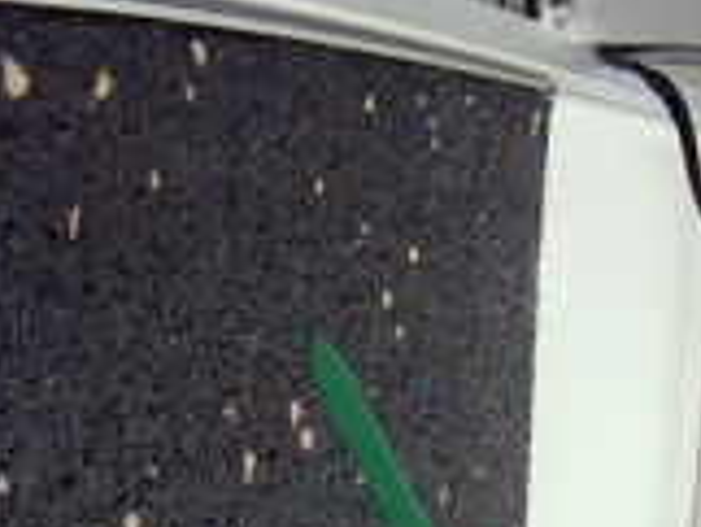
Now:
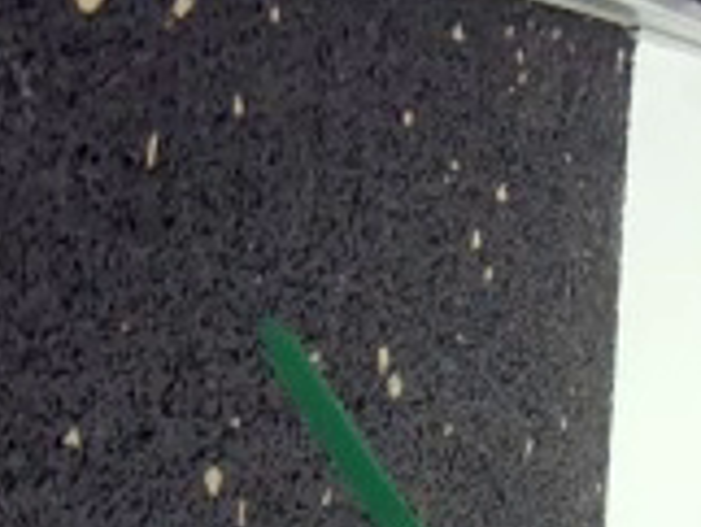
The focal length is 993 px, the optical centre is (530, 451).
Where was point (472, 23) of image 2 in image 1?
[384, 94]
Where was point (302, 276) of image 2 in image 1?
[216, 336]
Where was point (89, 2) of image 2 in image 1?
[16, 88]
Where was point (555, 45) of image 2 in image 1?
[468, 111]
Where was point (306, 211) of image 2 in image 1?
[220, 276]
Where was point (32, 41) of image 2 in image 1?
out of view
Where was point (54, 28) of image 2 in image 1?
out of view
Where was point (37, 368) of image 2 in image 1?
out of view
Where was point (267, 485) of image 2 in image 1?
out of view
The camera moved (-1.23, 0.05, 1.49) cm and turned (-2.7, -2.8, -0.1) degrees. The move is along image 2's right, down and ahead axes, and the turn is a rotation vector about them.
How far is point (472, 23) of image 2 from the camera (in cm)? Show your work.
In image 1: (384, 94)
Lens distortion: too large to triangulate
Estimated depth: about 23.1 cm
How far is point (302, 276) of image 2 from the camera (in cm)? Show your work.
In image 1: (216, 336)
Lens distortion: too large to triangulate
Estimated depth: about 19.4 cm
